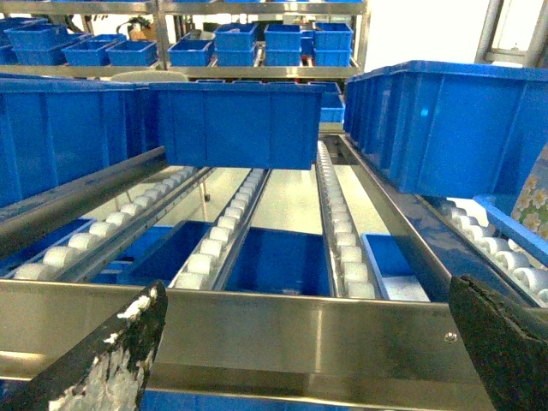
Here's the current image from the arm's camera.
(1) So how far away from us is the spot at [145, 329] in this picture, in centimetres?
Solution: Looks like 8.5 centimetres.
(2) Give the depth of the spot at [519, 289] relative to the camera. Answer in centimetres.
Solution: 31.2 centimetres, roughly.
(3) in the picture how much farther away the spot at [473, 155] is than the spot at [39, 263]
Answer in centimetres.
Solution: Around 10.9 centimetres deeper.
